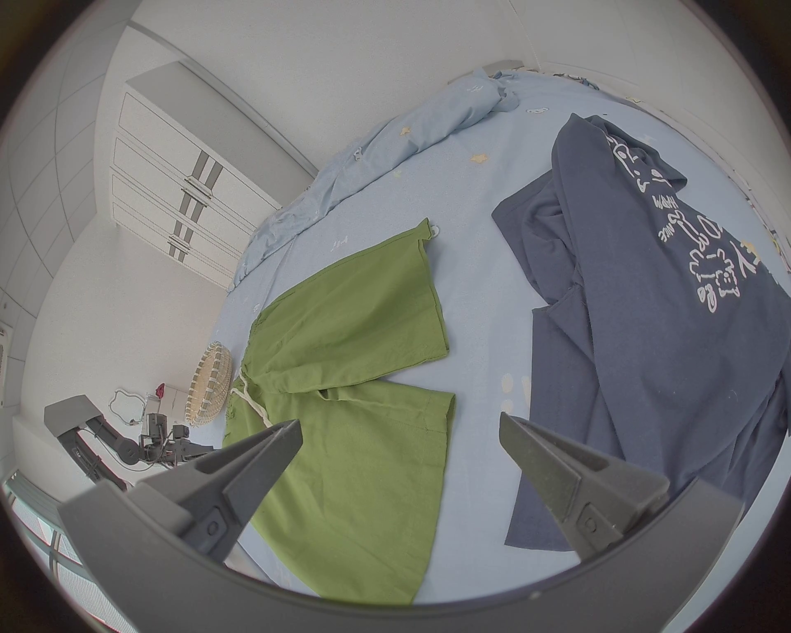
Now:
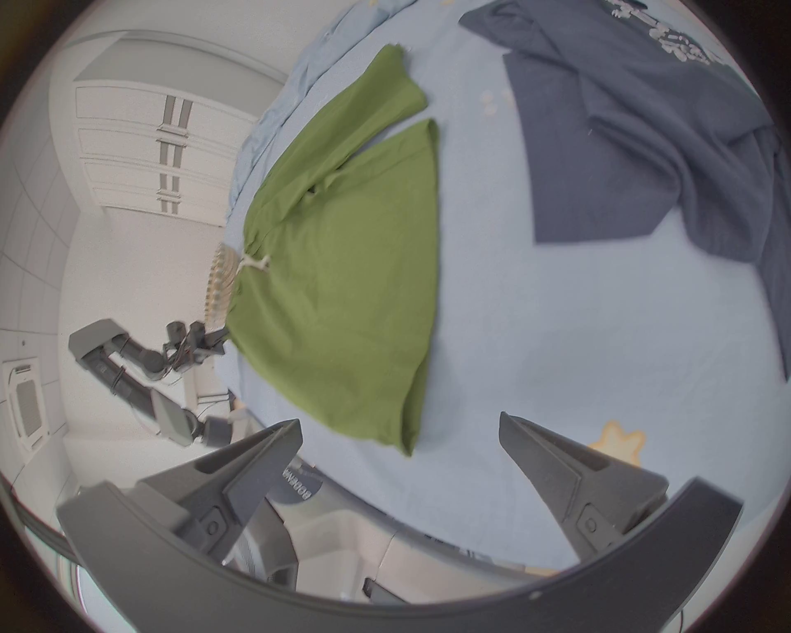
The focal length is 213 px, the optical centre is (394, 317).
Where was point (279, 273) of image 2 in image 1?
hidden
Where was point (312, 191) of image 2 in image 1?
[323, 393]
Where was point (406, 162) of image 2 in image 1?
[420, 430]
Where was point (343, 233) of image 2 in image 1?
[353, 458]
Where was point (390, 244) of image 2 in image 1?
[397, 499]
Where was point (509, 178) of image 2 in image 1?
[503, 488]
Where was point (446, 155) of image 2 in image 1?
[457, 439]
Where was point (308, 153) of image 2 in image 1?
[323, 345]
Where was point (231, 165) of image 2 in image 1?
[245, 238]
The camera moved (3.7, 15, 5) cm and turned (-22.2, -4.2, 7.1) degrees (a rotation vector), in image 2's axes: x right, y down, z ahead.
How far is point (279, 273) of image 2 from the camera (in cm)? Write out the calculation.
Match in image 1: hidden, so can't triangulate
Depth ≈ 26.0 cm
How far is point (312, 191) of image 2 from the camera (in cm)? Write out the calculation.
Match in image 1: (323, 393)
Lens distortion: too large to triangulate
Depth ≈ 22.8 cm
